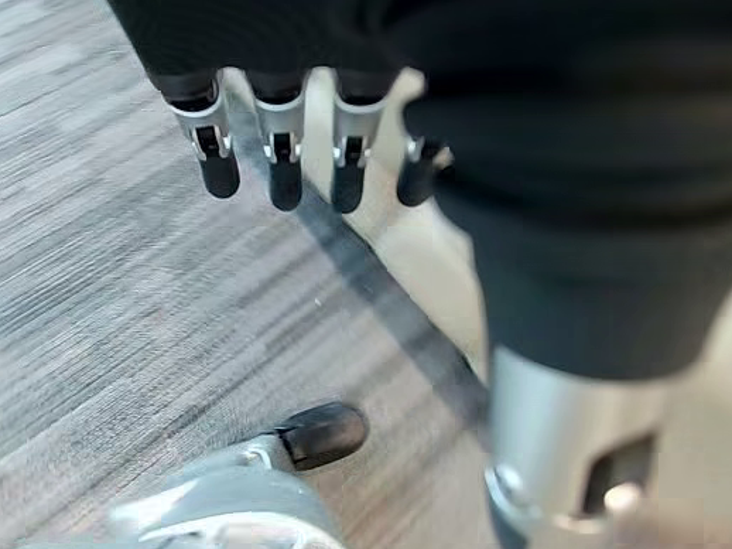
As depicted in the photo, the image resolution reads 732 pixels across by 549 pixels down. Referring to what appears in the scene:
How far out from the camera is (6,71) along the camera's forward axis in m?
0.671

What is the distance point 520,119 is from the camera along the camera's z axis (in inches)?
2.04

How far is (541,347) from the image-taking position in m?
0.067

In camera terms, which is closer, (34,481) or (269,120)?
(269,120)

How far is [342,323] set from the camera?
62.3 centimetres

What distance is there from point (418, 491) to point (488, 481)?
1.779ft

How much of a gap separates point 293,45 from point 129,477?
1.967 ft

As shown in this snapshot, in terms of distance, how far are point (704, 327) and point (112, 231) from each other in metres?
0.687

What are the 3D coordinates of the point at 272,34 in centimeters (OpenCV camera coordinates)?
(-1.6, -3.9, 7.2)

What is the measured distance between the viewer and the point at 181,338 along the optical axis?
581 millimetres

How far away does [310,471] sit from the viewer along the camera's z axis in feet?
1.832

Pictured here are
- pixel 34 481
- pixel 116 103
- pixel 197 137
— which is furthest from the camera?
pixel 116 103

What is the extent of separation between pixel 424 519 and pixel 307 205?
18.09 inches

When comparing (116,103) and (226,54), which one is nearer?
(226,54)

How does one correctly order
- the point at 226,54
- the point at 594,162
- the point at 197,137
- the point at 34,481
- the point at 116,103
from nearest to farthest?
the point at 594,162 → the point at 226,54 → the point at 197,137 → the point at 34,481 → the point at 116,103

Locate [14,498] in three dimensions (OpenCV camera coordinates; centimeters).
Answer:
(-40.9, 26.1, 49.9)

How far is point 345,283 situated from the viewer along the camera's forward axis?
64.2 centimetres

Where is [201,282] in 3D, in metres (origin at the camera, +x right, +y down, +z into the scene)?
(-0.231, 0.011, 0.609)

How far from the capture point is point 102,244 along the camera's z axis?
60.4 centimetres

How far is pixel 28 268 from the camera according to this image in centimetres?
57.9

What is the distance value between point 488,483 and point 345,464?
522mm

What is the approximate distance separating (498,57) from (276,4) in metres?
0.035

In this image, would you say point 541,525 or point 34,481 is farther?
point 34,481
